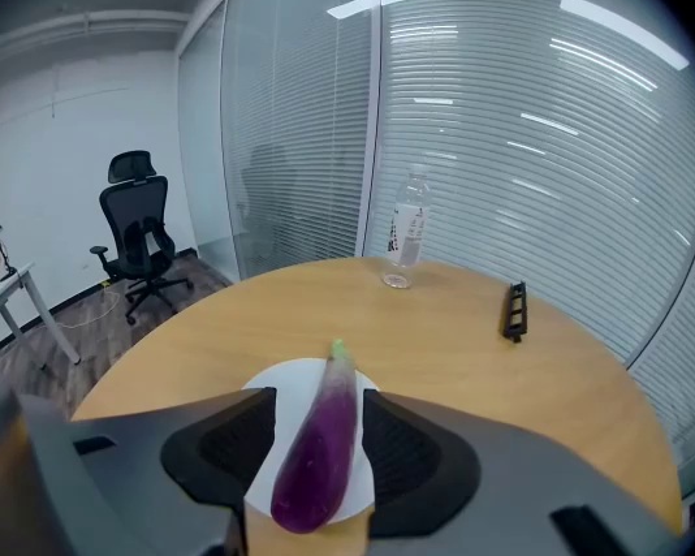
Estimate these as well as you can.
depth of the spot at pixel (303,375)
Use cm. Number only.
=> 18.9
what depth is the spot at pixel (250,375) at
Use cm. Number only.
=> 18.6
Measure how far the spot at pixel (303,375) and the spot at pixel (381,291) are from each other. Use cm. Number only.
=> 23.3
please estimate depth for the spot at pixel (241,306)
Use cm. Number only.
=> 29.1
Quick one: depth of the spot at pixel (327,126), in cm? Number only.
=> 65.5
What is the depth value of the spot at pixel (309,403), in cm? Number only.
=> 16.5
